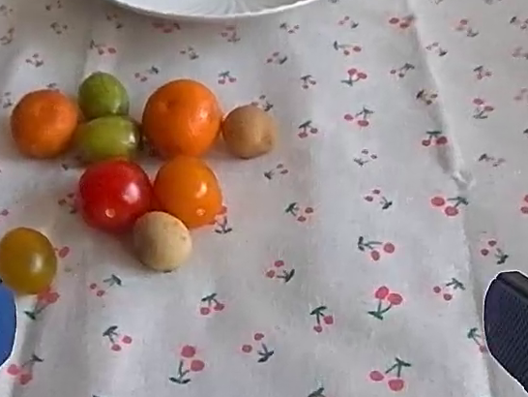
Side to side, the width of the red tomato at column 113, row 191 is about 3.6 cm.
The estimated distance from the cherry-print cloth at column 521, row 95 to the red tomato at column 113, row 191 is 24.0 cm.
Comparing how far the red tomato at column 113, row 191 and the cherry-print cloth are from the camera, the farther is the cherry-print cloth.
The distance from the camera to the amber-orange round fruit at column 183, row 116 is 36.6 cm.
